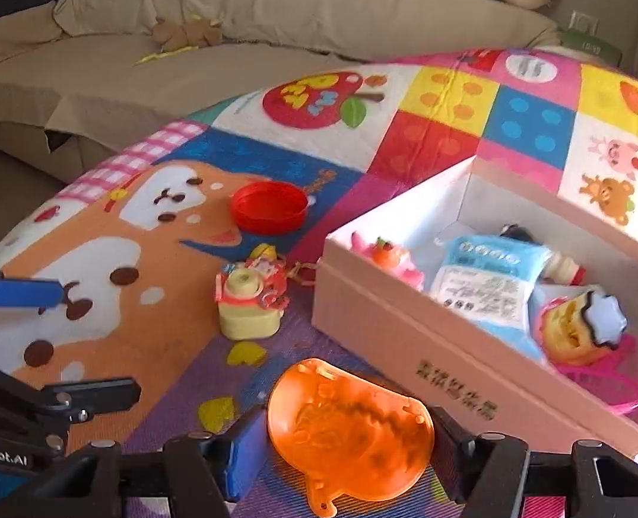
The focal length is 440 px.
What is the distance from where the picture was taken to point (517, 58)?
52.1 cm

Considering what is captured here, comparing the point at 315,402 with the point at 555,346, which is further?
the point at 555,346

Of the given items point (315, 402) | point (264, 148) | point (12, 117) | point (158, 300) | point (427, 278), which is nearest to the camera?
point (315, 402)

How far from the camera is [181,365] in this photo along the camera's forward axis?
0.246m

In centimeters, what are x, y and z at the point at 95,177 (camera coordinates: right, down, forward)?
(-23.4, -9.1, 41.9)

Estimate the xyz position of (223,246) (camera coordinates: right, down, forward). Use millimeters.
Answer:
(-74, -11, 340)

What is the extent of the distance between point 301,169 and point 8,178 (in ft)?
5.275

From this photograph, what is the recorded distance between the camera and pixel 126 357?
0.247 meters

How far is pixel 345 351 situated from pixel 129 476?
0.639ft

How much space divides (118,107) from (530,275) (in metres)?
0.999

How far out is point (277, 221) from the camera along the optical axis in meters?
0.349

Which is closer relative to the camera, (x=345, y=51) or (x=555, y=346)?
(x=555, y=346)

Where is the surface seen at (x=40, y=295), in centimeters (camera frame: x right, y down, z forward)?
(-17.5, 1.8, 23.7)

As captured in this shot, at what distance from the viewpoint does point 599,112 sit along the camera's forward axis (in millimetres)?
446

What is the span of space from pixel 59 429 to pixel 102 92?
1.088 metres

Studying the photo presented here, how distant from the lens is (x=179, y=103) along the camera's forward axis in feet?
2.881

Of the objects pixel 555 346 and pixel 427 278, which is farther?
pixel 427 278

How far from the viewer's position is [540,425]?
0.183 meters

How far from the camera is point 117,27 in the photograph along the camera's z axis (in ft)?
5.358

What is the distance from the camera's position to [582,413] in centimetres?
16.6

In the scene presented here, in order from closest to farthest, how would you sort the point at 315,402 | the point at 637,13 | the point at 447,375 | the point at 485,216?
the point at 315,402 → the point at 447,375 → the point at 485,216 → the point at 637,13

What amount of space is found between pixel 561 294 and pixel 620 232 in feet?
0.244

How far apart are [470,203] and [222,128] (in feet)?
0.985
